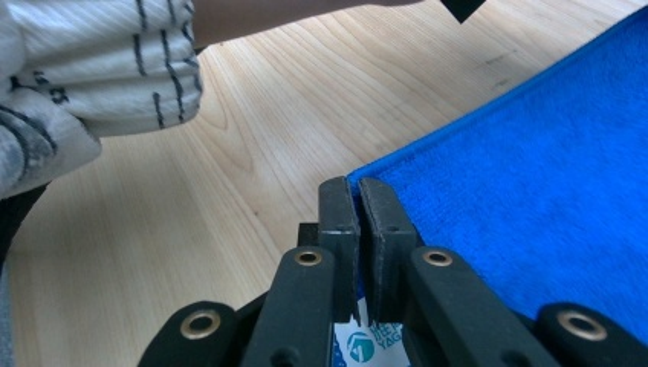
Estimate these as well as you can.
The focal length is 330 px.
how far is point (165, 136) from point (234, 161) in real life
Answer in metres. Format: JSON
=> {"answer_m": 0.052}
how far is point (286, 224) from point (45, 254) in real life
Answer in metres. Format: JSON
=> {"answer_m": 0.122}
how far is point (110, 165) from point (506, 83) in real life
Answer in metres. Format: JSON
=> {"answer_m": 0.259}
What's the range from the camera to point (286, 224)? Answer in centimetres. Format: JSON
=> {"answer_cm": 17.0}
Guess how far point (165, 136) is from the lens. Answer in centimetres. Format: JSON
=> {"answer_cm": 20.9}
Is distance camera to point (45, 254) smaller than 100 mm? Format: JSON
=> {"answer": false}
